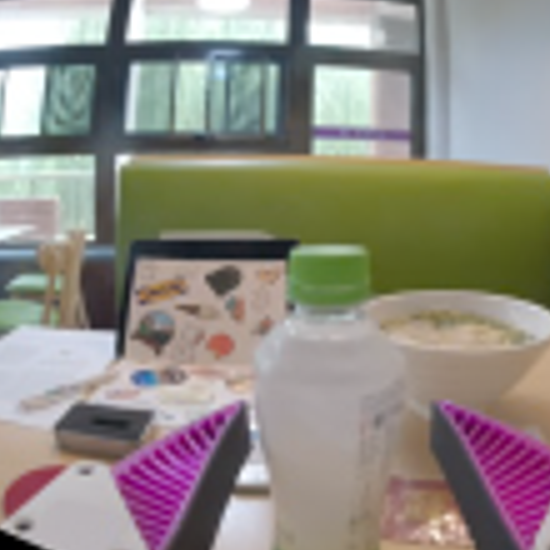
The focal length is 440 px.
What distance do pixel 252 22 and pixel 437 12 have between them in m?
1.327

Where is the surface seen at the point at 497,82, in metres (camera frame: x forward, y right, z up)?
(1.885, 1.124, 0.988)

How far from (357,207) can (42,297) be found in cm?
188.1

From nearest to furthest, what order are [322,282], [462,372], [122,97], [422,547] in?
[322,282] → [422,547] → [462,372] → [122,97]

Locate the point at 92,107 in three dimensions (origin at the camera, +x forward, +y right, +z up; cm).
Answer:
(273.2, -132.6, 113.0)

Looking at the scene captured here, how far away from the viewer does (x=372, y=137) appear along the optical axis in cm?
298.4

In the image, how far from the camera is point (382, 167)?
3.732 ft

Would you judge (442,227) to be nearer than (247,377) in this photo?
No

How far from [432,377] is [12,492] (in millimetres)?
351

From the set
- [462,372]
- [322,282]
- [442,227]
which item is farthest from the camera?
[442,227]

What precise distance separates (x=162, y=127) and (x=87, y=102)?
60.2 cm

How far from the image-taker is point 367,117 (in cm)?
295.5

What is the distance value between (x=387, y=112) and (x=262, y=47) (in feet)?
3.371

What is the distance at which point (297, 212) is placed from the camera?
1140 millimetres

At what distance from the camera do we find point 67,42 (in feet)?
8.434

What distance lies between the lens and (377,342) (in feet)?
0.513

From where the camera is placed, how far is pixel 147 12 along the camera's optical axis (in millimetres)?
2643

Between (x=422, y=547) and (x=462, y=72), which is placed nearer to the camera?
(x=422, y=547)

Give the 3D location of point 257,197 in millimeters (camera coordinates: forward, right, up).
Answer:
(1137, -49, 202)

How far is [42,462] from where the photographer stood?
0.303 m

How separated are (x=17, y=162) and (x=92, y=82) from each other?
802 mm

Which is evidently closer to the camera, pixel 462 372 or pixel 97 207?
pixel 462 372

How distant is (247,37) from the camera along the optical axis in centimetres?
277.9
